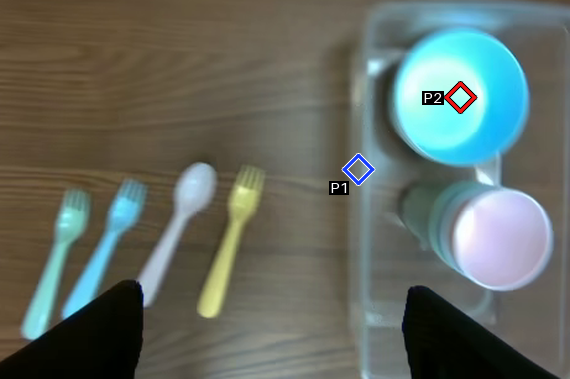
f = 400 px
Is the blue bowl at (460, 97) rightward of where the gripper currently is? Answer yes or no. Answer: Yes.
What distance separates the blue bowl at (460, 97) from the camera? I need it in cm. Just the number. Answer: 41
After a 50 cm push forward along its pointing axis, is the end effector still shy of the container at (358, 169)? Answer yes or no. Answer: No.
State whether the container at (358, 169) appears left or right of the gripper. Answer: right
